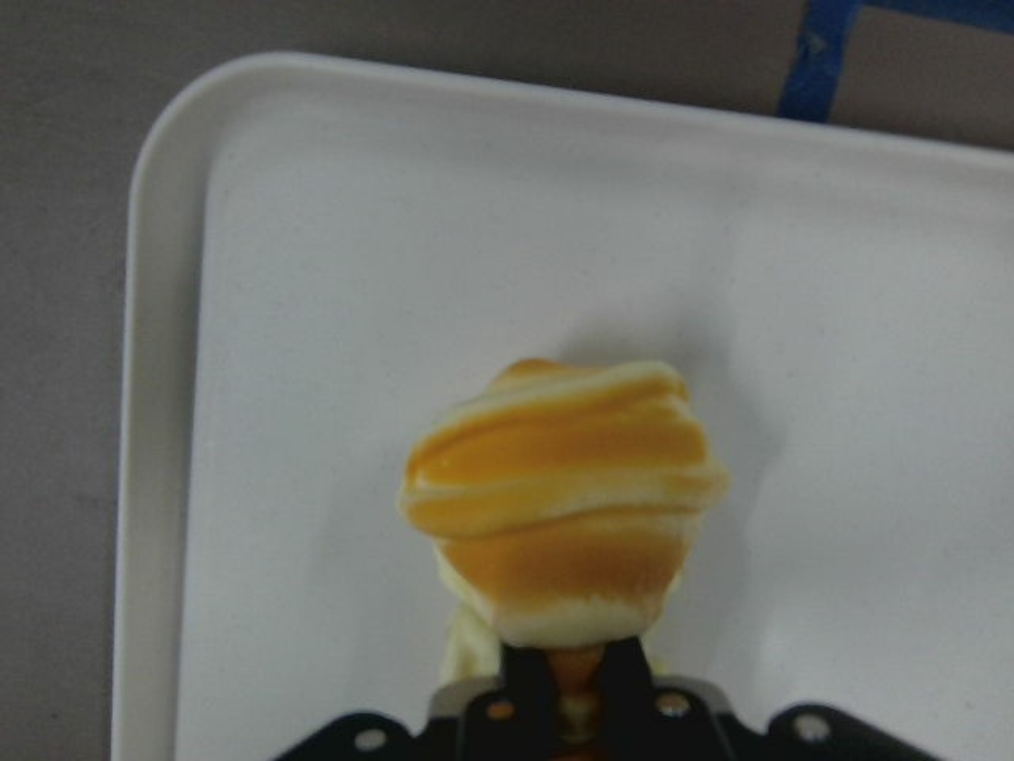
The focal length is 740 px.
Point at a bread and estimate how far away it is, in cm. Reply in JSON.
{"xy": [561, 500], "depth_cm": 12.5}
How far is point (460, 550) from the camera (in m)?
0.129
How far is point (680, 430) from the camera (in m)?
0.131
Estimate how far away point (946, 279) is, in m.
0.146
